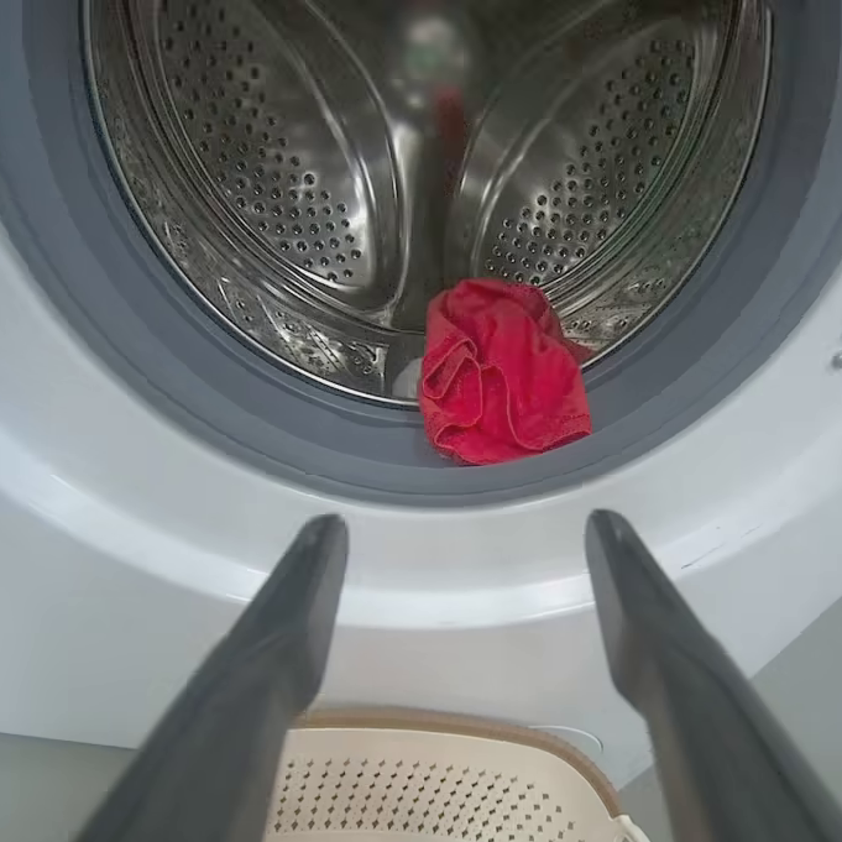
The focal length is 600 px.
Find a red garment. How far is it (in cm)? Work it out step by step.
Position in the image: (502, 370)
Edges: (421, 375), (580, 364)
Apparent size = sqrt((580 - 421)**2 + (375 - 364)**2) = 159 px
Real size ~ 9.3 cm
Distance = focal length * real size / apparent size = 600 * 9.3 / 159 = 35.1 cm
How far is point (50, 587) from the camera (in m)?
0.322
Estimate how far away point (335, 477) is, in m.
0.309
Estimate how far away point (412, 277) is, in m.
0.611
